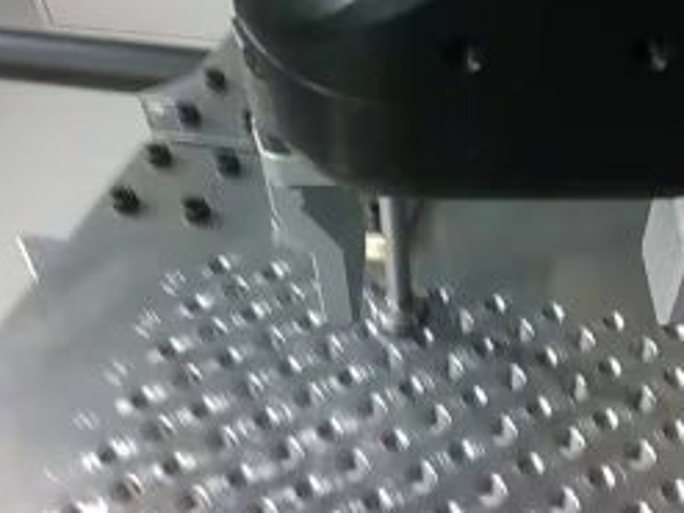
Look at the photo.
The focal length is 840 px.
Determine the distance from pixel (627, 417) to the thin rod located at (400, 253). Reply in plain English. The segment joining pixel (627, 417) and the thin rod located at (400, 253) has a length of 3.3 inches.
What is the distance between pixel (4, 439) and pixel (342, 397), measured point to point? Reply in plain English. From pixel (4, 439) to pixel (342, 397) it is 3.9 inches.
How far away does pixel (319, 492) sit from the point where this was shot? Reply in plain English. The z-distance from the camera to pixel (319, 492) is 9.4 inches.
Which is closer: pixel (4, 439), pixel (6, 295)? Reply in plain English. Looking at pixel (4, 439) and pixel (6, 295), what sits nearer the lens is pixel (4, 439).
Between pixel (319, 492) and pixel (6, 295), what's the distance? Reply in plain English. From pixel (319, 492) to pixel (6, 295) it is 48.2 inches.
